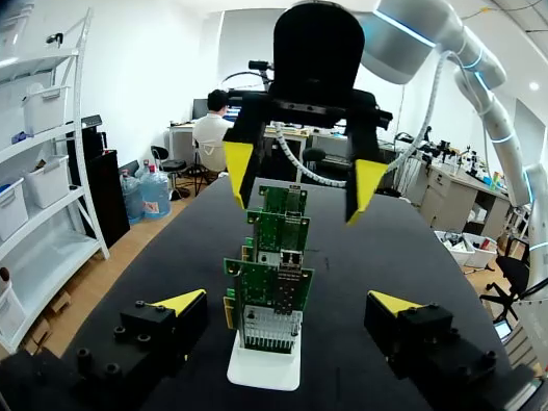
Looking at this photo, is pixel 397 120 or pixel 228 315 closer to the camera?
pixel 228 315

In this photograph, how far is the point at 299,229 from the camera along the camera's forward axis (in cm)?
21.8

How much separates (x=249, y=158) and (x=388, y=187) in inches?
108.87

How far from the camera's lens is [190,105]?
9.607 feet

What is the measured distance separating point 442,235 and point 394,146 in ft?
3.984

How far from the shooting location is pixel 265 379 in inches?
7.16

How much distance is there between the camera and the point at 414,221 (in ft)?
1.852

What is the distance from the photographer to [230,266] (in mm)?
152

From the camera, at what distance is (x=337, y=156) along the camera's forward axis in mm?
2762

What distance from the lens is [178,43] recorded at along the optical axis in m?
2.143

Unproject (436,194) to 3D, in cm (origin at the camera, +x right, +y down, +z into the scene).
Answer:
(150.4, -12.3, 163.1)

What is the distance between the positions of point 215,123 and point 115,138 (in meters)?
1.082

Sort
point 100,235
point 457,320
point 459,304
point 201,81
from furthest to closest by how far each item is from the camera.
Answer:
point 201,81 → point 100,235 → point 459,304 → point 457,320

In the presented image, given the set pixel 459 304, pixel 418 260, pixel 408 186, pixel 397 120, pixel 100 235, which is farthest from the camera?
pixel 397 120

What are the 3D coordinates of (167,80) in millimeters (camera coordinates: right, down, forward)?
(-1393, -1625, 2267)

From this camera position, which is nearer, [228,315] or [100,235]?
[228,315]

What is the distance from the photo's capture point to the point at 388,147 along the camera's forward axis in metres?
2.323

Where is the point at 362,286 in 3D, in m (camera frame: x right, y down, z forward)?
(0.147, 0.136, 0.328)

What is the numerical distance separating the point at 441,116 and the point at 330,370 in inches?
138.59

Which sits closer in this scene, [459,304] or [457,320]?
[457,320]

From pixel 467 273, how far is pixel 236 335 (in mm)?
2122

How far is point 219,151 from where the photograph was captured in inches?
81.93

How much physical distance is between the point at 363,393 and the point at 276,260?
0.633 ft
